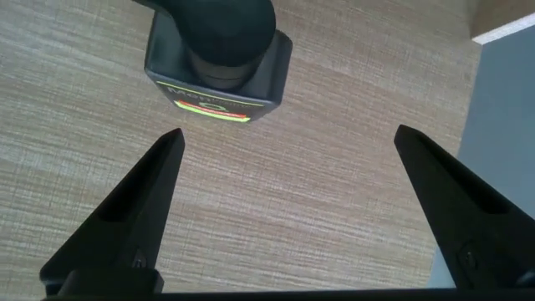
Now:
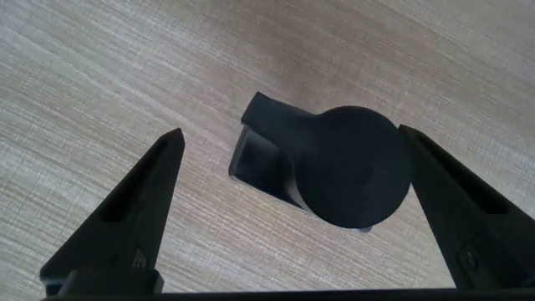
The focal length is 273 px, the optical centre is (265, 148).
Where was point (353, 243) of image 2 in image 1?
[294, 151]
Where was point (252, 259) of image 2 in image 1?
[207, 181]
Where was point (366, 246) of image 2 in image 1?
[306, 151]
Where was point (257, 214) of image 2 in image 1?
[203, 141]
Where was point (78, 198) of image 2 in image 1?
[22, 158]
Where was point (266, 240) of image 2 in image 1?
[216, 162]
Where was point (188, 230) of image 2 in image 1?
hidden
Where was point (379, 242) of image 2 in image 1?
[317, 146]
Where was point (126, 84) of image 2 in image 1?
[42, 37]
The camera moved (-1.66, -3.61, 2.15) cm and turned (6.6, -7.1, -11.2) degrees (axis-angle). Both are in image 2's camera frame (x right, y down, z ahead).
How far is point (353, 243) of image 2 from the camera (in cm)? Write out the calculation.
Match in image 1: (294, 151)
Lens distortion: small
Corrected for the turn = (294, 151) rotated by (-6.6, 7.1, 11.2) degrees = (325, 192)
Shift in y = 192 - 243 = -51 px
Pixels from centre = 192 - 148 = 44 px
Depth = (focal length * move down - pixels from centre * move ahead) / shift = (273 * (-3.61) - 44 * 2.15) / (-51) = (-985.53 - 94.6) / (-51) = -1080.13 / (-51) = 21.2 cm
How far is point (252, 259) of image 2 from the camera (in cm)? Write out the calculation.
Match in image 1: (207, 181)
Lens distortion: small
Corrected for the turn = (207, 181) rotated by (-6.6, 7.1, 11.2) degrees = (232, 204)
Shift in y = 204 - 259 = -55 px
Pixels from centre = 204 - 148 = 56 px
Depth = (focal length * move down - pixels from centre * move ahead) / shift = (273 * (-3.61) - 56 * 2.15) / (-55) = (-985.53 - 120.4) / (-55) = -1105.93 / (-55) = 20.1 cm
